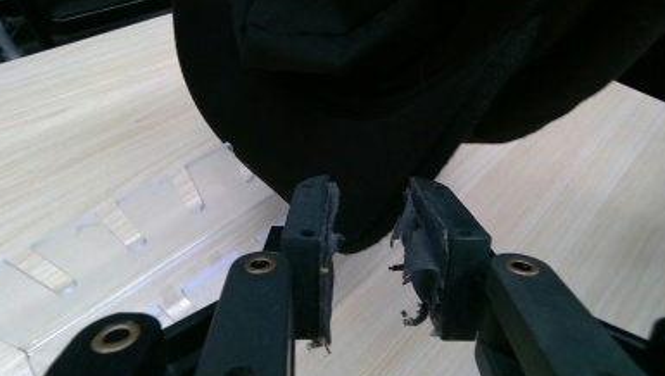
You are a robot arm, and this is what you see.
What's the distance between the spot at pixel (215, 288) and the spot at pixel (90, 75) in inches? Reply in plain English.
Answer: In the real scene, the spot at pixel (215, 288) and the spot at pixel (90, 75) are separated by 10.7 inches, point to point.
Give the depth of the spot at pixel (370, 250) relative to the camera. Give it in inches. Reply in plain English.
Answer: Judging by eye, the spot at pixel (370, 250) is 10.3 inches from the camera.
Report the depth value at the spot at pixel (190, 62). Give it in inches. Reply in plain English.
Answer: Relative to the camera, the spot at pixel (190, 62) sits at a depth of 8.1 inches.
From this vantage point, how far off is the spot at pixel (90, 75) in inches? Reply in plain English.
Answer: The depth at the spot at pixel (90, 75) is 14.4 inches.
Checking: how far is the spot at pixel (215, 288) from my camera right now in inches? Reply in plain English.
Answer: In camera coordinates, the spot at pixel (215, 288) has a depth of 9.1 inches.
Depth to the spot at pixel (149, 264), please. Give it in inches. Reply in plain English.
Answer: The spot at pixel (149, 264) sits 9.0 inches from the camera.
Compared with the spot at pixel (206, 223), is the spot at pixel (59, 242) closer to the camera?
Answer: yes
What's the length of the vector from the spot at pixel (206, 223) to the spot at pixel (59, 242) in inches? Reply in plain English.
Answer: A string stretched from the spot at pixel (206, 223) to the spot at pixel (59, 242) would measure 3.3 inches.
